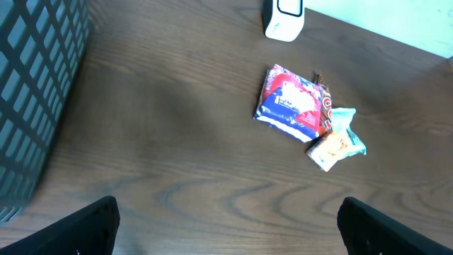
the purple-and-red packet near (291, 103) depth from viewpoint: 451 millimetres.
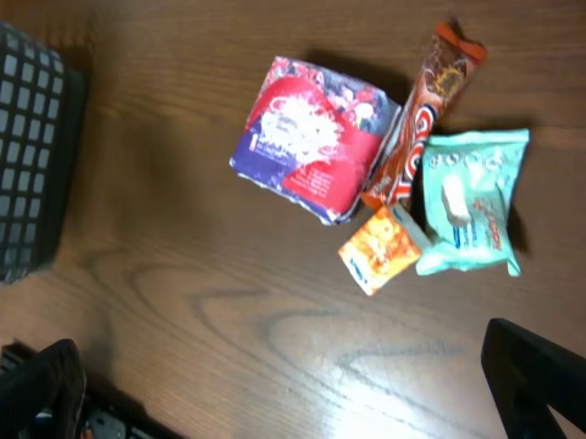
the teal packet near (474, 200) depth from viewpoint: 312 millimetres.
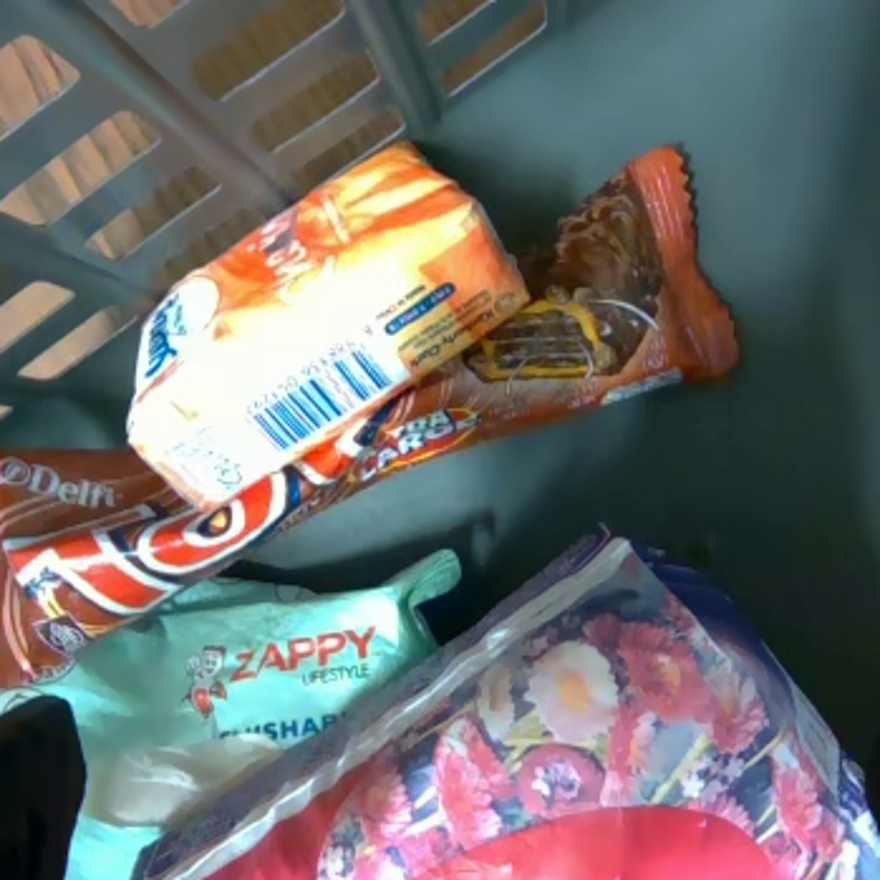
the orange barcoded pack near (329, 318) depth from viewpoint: 148 millimetres.
